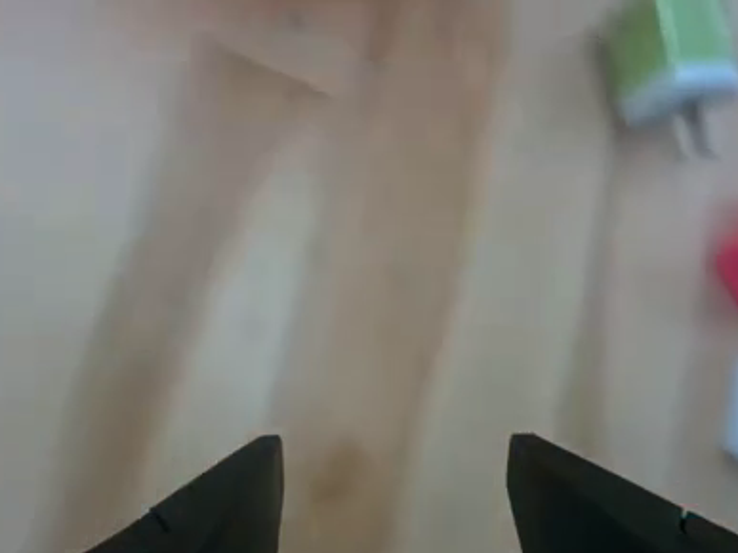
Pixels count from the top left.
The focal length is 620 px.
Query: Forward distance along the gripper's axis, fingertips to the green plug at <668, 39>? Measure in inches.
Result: 3.7 in
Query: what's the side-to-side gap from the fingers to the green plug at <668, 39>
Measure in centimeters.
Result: 8.0 cm right
